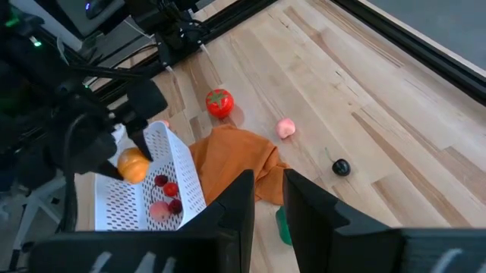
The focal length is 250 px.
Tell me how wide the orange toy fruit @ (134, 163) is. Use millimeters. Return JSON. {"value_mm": 46}
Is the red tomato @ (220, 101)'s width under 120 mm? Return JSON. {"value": true}
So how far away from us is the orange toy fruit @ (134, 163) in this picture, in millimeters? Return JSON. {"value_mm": 344}
